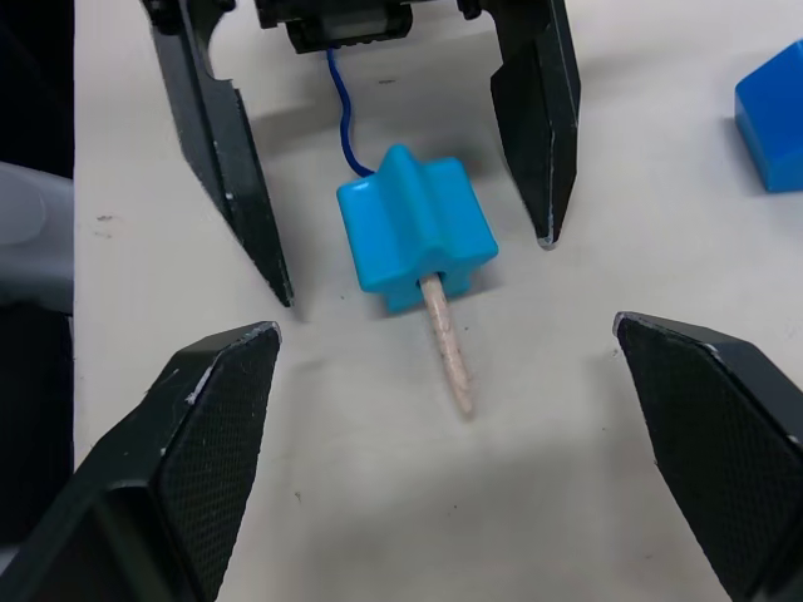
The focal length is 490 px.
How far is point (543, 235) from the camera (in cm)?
12.9
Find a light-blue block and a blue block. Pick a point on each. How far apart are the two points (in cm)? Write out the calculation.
Light-blue block: pixel (414, 220), depth ≈ 10.7 cm
Blue block: pixel (771, 93), depth ≈ 12.9 cm
Difference across the image ≈ 10.2 cm
Depth difference = 12.9 - 10.7 = 2.2 cm
Total distance = sqrt(difference across the image^2 + depth difference^2) = sqrt(10.2^2 + 2.2^2) = 10.4 cm
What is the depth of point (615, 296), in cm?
12.5
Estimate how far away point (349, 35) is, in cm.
13.1
